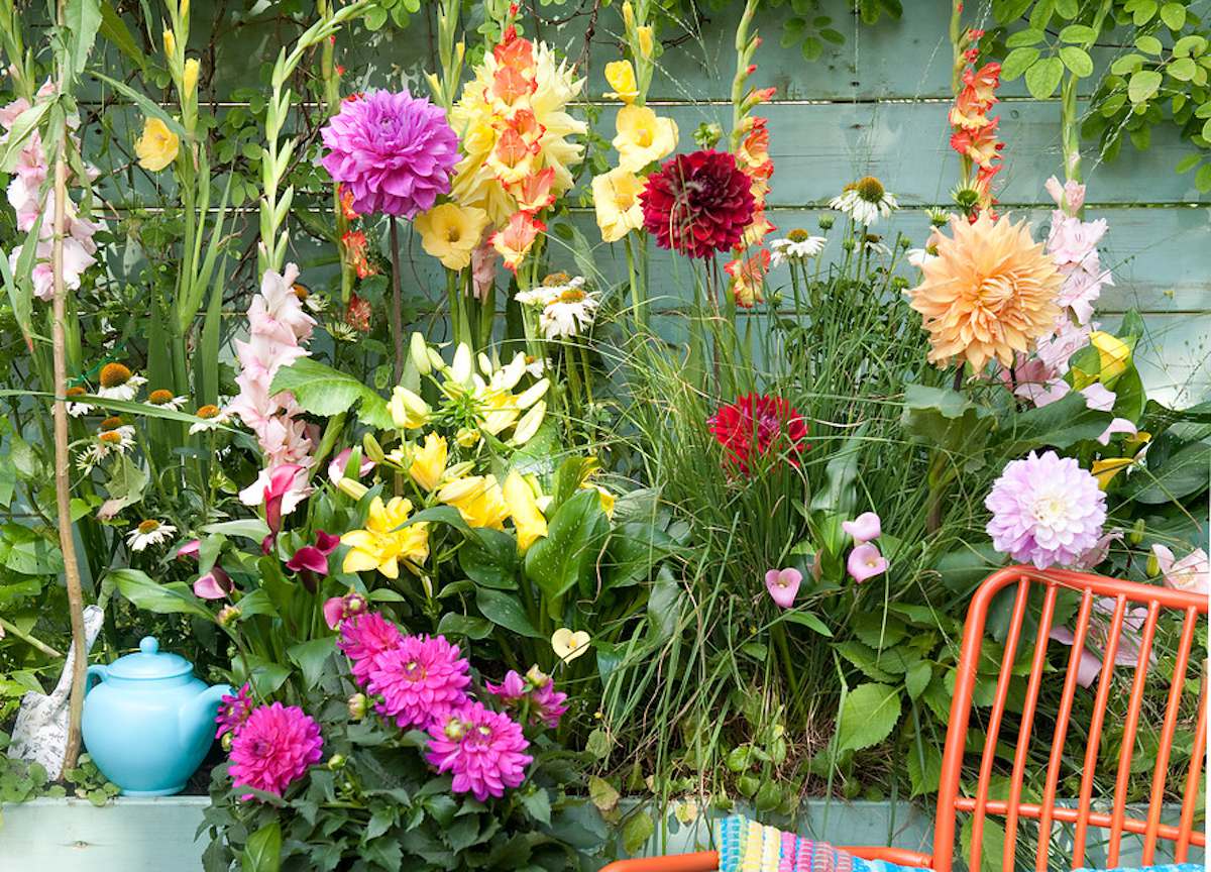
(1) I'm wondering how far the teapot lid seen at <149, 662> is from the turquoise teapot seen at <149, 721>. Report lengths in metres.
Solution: 0.08
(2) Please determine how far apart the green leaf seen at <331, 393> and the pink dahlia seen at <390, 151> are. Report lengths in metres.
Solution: 0.32
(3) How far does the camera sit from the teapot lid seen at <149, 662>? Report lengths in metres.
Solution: 2.21
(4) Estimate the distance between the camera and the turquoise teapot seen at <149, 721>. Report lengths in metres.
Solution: 2.17
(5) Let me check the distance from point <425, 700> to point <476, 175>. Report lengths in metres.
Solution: 0.86
